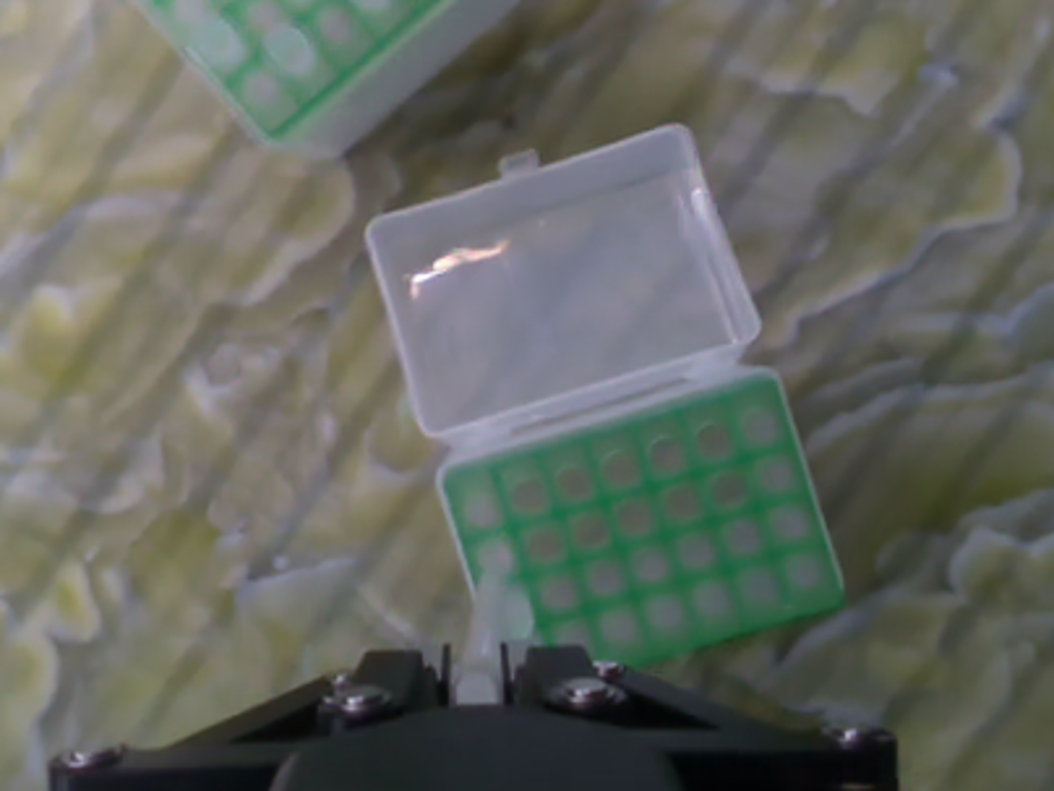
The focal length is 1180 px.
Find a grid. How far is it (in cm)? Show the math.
Position in the image: (648, 520)
Endpoints: (509, 579), (809, 488)
Apparent size = sqrt((809 - 509)^2 + (579 - 488)^2) = 313 px
Physical size ≈ 10.7 cm
Depth = focal length * physical size / apparent size = 1180 * 10.7 / 313 = 40.3 cm
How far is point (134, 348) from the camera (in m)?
0.537
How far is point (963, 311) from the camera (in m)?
0.531
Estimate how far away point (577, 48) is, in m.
0.525
